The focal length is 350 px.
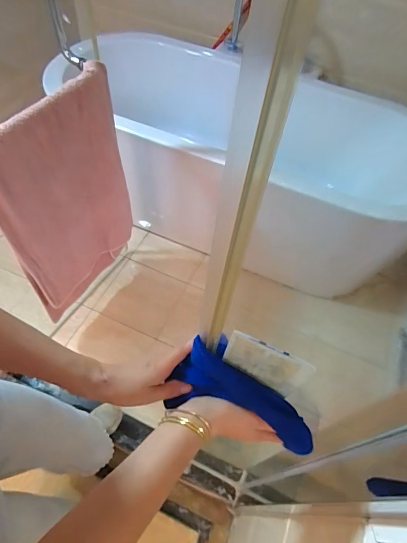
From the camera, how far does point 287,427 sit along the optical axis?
1.282ft

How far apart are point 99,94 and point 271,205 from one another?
71.5 cm

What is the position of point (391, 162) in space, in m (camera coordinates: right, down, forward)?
(0.730, -0.425, 1.358)

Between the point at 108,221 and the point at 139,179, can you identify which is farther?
the point at 139,179

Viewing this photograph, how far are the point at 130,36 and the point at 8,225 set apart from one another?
128.3 cm

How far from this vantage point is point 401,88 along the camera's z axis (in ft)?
5.760

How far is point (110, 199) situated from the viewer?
47.79 inches

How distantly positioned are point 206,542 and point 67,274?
94.6 cm

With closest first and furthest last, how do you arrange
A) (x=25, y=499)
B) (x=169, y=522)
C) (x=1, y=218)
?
(x=25, y=499)
(x=1, y=218)
(x=169, y=522)

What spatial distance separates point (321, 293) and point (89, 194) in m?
1.081

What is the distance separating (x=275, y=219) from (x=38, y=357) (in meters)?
1.168

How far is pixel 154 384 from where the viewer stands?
39.2 cm

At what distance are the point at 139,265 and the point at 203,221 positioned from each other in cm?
37.0

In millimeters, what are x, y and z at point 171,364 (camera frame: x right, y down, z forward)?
(-36, 105, 396)

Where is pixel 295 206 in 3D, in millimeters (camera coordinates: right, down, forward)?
(350, -246, 1326)

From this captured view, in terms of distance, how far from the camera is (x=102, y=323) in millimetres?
1460

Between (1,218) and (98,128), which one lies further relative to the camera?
(98,128)

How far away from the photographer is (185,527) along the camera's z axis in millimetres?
1096

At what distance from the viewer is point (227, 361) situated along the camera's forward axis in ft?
1.208

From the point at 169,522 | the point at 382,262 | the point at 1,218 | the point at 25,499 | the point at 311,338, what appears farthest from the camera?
the point at 311,338

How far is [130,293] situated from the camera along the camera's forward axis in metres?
1.570

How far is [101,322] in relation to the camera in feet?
4.798

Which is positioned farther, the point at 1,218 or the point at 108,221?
the point at 108,221
